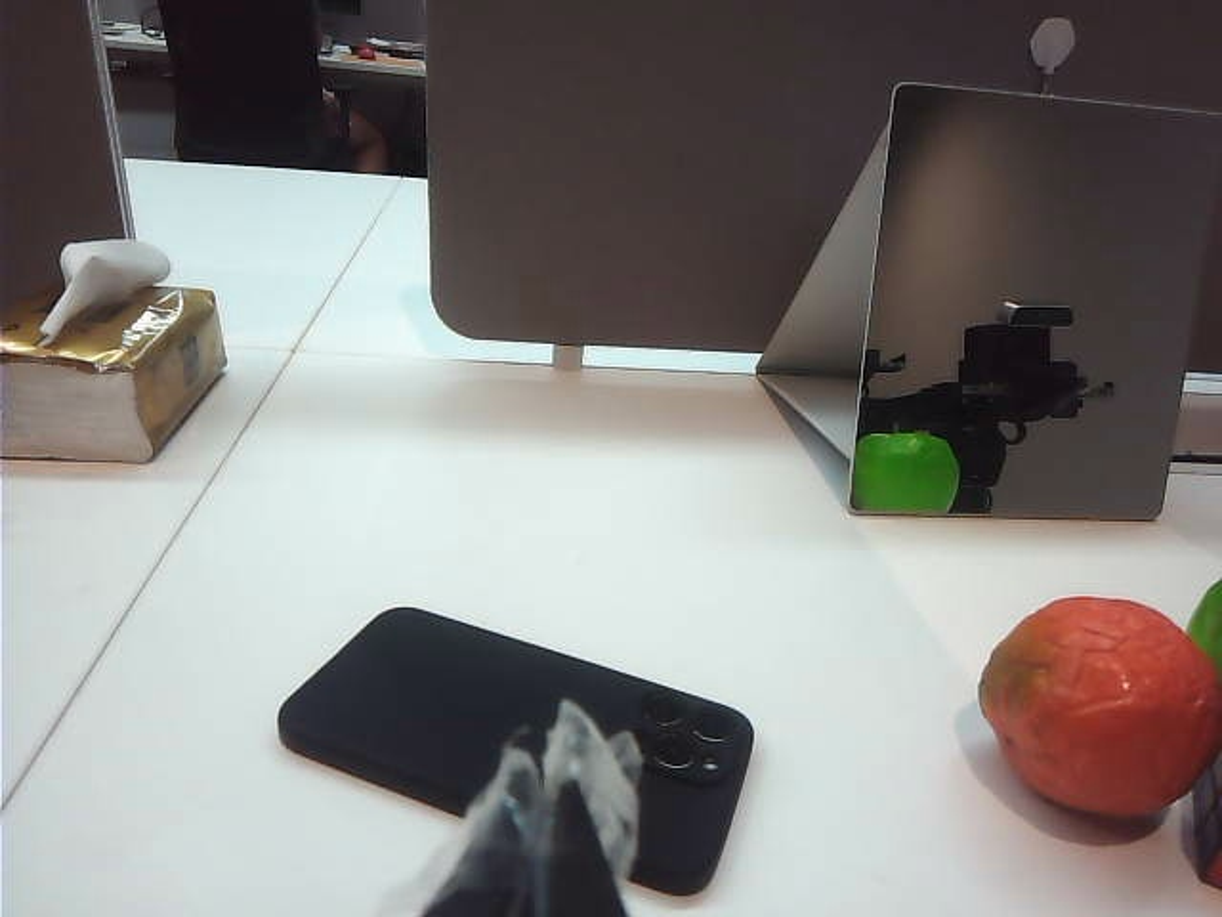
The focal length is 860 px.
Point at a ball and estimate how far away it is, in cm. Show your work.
Position in the image: (1102, 705)
Edge pixels: (1025, 785), (1180, 629)
Span in pixels = sqrt((1180 - 1025)^2 + (785 - 629)^2) = 220 px
Physical span ≈ 7.5 cm
Depth = focal length * physical span / span in pixels = 860 * 7.5 / 220 = 29.3 cm
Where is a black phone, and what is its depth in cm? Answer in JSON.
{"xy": [442, 717], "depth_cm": 31.3}
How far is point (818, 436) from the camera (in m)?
0.589
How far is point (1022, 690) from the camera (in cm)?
29.9
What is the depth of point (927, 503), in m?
0.501
